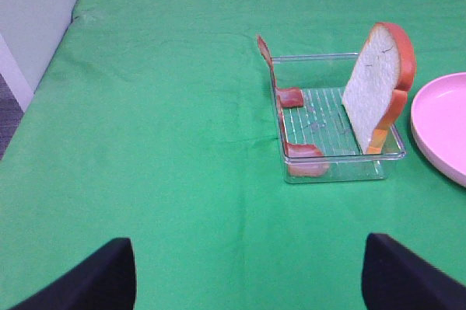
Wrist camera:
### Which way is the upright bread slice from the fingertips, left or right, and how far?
About 0.150m right.

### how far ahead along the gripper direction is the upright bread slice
Close to 0.326m.

